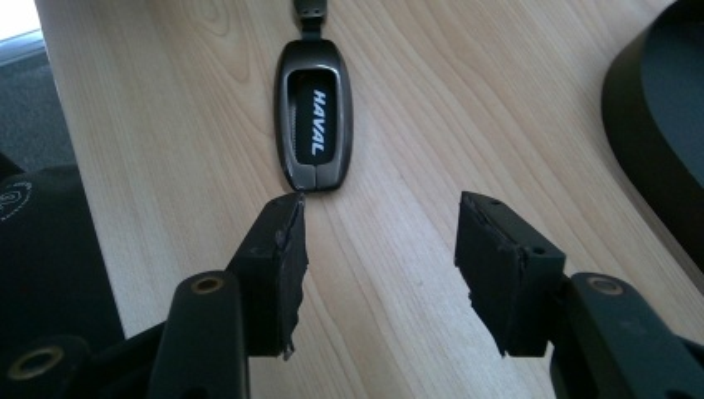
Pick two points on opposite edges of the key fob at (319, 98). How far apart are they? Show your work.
Physical size ≈ 3.9 cm
Endpoints: (277, 101), (351, 97)
Size in pixels = √((351 - 277)² + (101 - 97)²) = 74 px
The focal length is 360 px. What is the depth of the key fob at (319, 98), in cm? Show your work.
Depth = focal length · physical size / size in pixels = 360 · 3.9 / 74 = 19.0 cm
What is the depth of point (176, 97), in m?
0.205
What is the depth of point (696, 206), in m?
0.171
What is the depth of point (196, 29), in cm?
22.1
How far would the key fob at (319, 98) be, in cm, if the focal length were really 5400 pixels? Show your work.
Depth = focal length · physical size / size in pixels = 5400 · 3.9 / 74 = 284.6 cm
